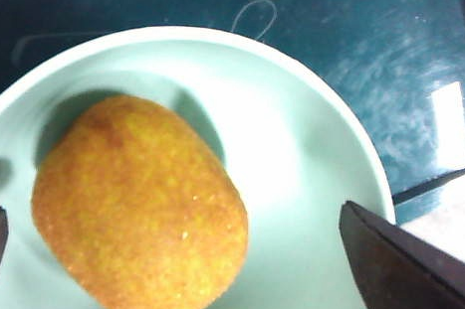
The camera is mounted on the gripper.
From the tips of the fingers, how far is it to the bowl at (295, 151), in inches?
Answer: Approximately 2.2 in
